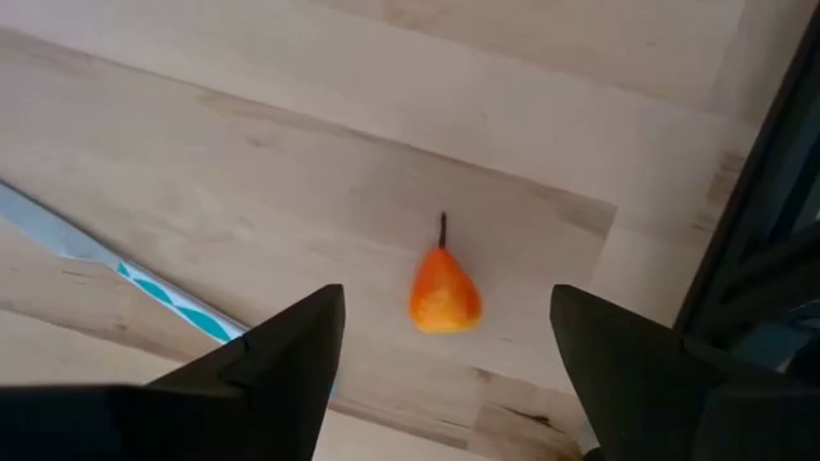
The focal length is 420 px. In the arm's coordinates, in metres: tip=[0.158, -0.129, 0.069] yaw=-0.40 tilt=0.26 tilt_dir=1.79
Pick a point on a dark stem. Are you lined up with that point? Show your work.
Dark stem: at (443, 231)
Spot straight below the gripper: (463, 253)
Gap right in the image ≈ -0.009 m
Gap up in the image ≈ 0.010 m
Image right, in the arm's axes = (cos(yaw), sin(yaw)) = (cos(-0.40), sin(-0.40)) = (0.921, -0.389)
Image up, in the arm's axes = (-sin(yaw), cos(yaw)) = (0.389, 0.921)
Move = gap right · image right + gap up · image up = -0.009 · (0.921, -0.389) + 0.010 · (0.389, 0.921) = (-0.004, 0.013) m
Target = tip + move = (0.158, -0.129) + (-0.004, 0.013) = (0.154, -0.116) m
Distance to move = √((-0.004)² + 0.013²) = 0.014 m
Lined up (within 0.02 m)? 0.014 < 0.02, so yes
